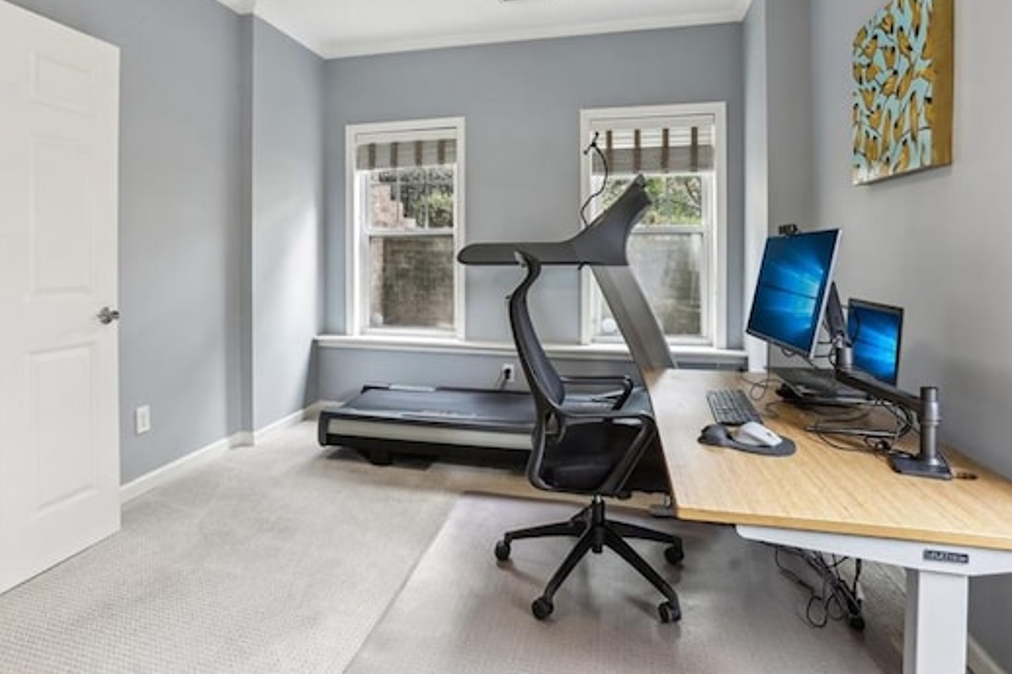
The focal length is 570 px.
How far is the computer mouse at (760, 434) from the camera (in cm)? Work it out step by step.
Endpoints: (733, 433), (782, 441)
Actual size: about 13.0 cm
Size in the image = sqrt((782 - 733)^2 + (441 - 433)^2) = 50 px
Distance from the camera = focal length * actual size / size in the image = 570 * 13.0 / 50 = 148.2 cm
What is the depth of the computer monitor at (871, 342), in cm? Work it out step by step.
Endpoints: (874, 302), (875, 378)
Actual size: about 22.6 cm
Size in the image = sqrt((875 - 874)^2 + (378 - 302)^2) = 76 px
Distance from the camera = focal length * actual size / size in the image = 570 * 22.6 / 76 = 169.5 cm
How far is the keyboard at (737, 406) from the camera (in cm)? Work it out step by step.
Endpoints: (710, 411), (758, 411)
Actual size: about 15.5 cm
Size in the image = 758 - 710 = 48 px
Distance from the camera = focal length * actual size / size in the image = 570 * 15.5 / 48 = 184.1 cm
